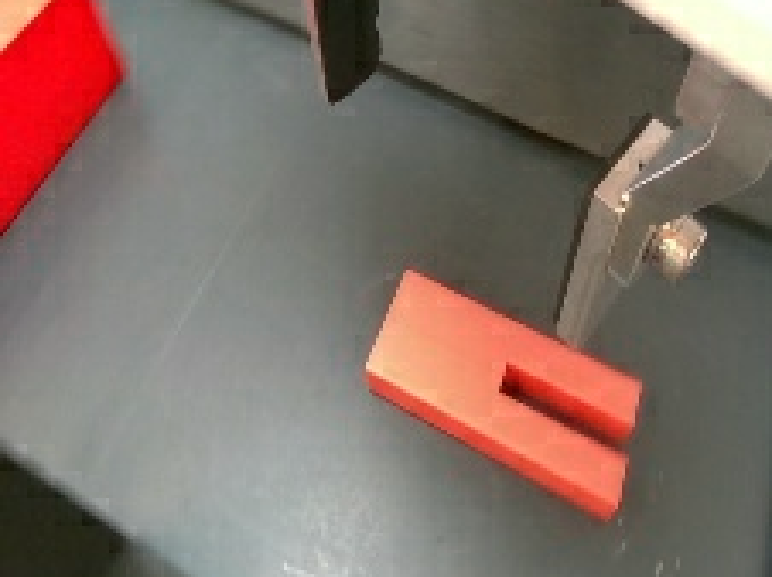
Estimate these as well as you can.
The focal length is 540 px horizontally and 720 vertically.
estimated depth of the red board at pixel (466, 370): 21 cm
